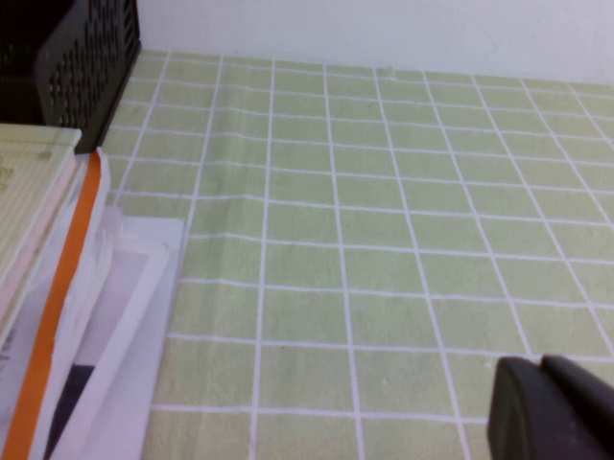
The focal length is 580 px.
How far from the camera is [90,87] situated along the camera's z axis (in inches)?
15.63

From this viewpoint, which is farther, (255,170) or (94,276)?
(255,170)

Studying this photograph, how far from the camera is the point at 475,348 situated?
0.318 m

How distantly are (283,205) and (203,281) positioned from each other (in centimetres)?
9.0

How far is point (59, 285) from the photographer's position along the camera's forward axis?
25.2 cm

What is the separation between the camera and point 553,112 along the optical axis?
20.88 inches

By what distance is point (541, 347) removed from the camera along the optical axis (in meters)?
0.323

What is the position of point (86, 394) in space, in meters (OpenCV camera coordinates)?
(-0.089, 0.066, 0.246)

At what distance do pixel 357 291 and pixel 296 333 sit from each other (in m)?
0.050

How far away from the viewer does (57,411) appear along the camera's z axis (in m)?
0.236

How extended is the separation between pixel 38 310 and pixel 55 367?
0.089ft

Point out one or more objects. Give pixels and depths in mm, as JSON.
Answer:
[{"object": "book holder", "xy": [78, 57], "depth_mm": 365}]

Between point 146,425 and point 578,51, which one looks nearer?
point 146,425

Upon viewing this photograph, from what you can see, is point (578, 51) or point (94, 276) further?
point (578, 51)

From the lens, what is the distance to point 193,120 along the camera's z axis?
1.520 feet

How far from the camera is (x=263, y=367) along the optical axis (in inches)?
11.62

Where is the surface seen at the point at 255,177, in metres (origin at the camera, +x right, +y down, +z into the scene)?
(-0.032, -0.043, 0.418)

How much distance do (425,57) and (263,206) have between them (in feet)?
0.876
